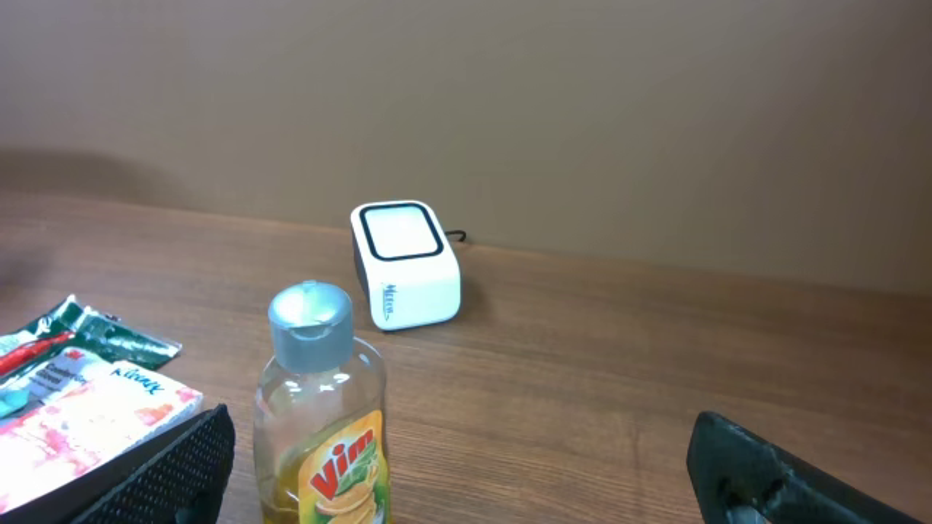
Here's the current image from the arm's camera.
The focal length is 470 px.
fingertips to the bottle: 11.4 centimetres
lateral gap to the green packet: left: 32.6 centimetres
